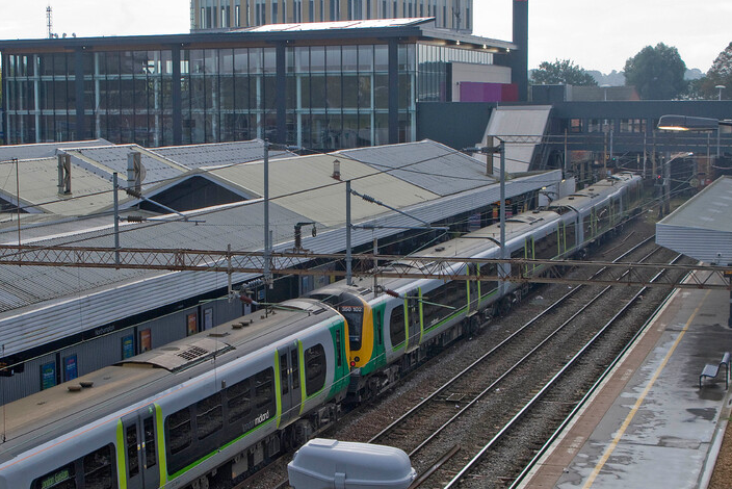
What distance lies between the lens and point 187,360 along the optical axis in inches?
653

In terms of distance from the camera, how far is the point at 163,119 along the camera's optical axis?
6585cm

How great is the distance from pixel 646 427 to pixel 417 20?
45.2 metres

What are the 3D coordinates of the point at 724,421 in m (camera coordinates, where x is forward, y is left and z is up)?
(21.87, -8.32, -4.12)

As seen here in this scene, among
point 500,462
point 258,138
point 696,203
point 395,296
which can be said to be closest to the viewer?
point 500,462

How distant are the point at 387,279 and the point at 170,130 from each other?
143 feet

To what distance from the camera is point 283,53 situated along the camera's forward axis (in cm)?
6231

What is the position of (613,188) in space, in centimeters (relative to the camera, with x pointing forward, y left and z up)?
(5497, -1454, 326)

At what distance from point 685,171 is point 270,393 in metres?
67.4

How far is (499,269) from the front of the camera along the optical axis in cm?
3132

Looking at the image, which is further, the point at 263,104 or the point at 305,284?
the point at 263,104

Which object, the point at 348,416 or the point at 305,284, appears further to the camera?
the point at 305,284

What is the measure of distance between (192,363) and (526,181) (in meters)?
37.6

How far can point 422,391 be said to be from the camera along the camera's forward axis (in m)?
24.8

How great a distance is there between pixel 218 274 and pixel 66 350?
19.3ft

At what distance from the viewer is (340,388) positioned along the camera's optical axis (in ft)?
70.3

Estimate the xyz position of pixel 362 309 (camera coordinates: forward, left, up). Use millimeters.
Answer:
(22436, 89, -1565)

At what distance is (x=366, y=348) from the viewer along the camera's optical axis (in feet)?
73.8

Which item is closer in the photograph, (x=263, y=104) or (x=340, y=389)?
(x=340, y=389)

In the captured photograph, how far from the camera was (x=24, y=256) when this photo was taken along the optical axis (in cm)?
2344

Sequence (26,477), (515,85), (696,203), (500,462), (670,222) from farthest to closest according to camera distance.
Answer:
(515,85), (696,203), (670,222), (500,462), (26,477)

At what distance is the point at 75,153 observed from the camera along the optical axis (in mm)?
42150

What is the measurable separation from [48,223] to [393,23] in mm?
38419
